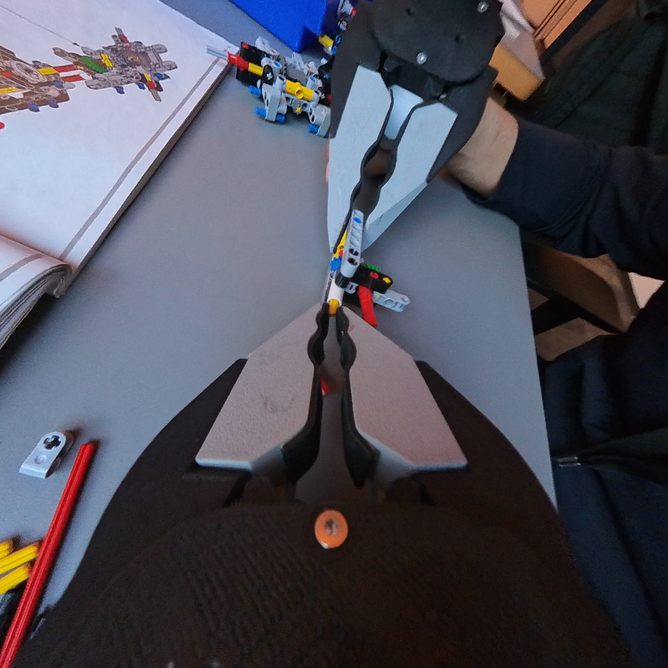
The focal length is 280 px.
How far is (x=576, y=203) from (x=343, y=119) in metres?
0.306

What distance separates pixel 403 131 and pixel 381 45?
44 mm

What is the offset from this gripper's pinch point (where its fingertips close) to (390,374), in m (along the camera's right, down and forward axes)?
(0.018, 0.028, -0.062)

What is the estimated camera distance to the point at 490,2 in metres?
0.154

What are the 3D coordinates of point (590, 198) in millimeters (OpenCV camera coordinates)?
(282, -149, 308)

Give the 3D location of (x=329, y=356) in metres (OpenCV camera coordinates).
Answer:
(-0.003, 0.014, 0.175)

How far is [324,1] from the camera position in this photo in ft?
0.835

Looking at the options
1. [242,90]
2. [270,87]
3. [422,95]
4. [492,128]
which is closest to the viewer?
[422,95]

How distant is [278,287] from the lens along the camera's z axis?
0.178m

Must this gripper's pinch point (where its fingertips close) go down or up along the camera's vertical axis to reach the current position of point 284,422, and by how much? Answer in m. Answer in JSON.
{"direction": "down", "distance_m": 0.038}

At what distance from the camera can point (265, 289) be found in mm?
174

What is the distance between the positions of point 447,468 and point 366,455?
0.061 ft

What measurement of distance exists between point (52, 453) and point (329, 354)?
12.8cm

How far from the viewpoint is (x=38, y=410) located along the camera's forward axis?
0.363 ft

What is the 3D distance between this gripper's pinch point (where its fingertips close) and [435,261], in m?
0.150

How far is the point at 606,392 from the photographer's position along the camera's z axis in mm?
252

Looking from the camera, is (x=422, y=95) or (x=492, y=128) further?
(x=492, y=128)

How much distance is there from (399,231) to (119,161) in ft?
0.668

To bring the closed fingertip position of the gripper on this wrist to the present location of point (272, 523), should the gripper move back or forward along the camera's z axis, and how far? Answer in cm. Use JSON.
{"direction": "back", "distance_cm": 10.2}

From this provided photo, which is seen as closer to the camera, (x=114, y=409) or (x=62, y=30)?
(x=114, y=409)

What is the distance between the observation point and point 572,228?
33.2 centimetres

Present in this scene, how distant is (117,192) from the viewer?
0.154 m

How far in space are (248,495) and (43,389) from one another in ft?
0.379

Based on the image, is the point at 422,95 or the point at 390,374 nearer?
the point at 390,374

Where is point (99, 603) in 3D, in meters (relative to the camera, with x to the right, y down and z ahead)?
(-0.035, 0.040, 0.042)

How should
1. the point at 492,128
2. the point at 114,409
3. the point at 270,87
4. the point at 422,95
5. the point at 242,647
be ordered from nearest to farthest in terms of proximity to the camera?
1. the point at 242,647
2. the point at 114,409
3. the point at 422,95
4. the point at 270,87
5. the point at 492,128

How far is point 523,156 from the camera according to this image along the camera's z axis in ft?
0.947
